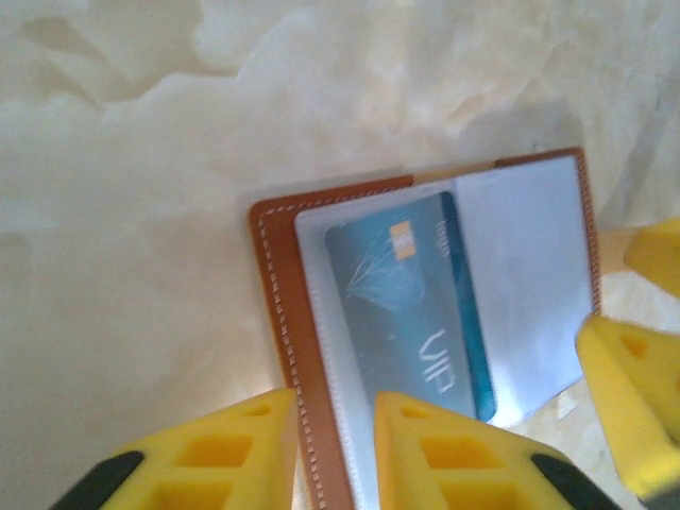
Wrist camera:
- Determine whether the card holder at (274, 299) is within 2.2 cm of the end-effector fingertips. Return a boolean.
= false
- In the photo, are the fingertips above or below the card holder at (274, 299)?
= below
